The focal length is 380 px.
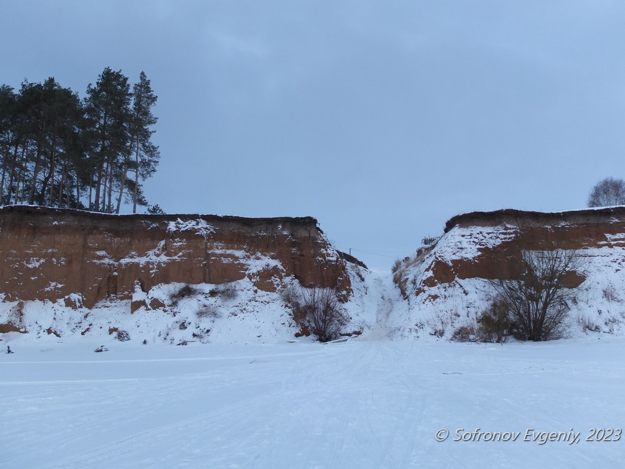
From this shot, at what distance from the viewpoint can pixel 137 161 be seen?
30.8 meters

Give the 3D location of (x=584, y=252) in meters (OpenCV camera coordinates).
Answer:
(16.85, 1.10, 24.25)

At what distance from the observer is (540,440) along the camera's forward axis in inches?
203

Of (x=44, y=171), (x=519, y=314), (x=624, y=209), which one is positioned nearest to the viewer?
(x=519, y=314)

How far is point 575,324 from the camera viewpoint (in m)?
20.4

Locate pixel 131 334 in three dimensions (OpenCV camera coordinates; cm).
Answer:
(-1064, 585, 2184)

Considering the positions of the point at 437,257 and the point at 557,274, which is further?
the point at 437,257

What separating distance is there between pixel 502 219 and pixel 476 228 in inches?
68.5

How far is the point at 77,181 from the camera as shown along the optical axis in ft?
103

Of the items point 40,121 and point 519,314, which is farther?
point 40,121

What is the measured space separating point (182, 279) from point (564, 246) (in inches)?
963

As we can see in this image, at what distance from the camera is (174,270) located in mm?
25159

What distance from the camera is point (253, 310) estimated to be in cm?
2426

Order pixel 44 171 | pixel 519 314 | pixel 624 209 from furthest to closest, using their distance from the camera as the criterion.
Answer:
pixel 44 171
pixel 624 209
pixel 519 314

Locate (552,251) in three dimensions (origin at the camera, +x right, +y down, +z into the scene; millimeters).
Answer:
(12666, 903, 20607)

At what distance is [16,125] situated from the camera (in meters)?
27.7

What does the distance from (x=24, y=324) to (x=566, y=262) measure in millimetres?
30680

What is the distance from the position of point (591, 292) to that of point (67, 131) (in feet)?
123

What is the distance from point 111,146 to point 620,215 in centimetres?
3677

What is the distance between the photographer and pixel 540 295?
1932 centimetres

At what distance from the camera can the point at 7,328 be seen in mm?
21666

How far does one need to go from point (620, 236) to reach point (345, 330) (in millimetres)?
18235

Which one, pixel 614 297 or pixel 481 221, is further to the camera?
pixel 481 221
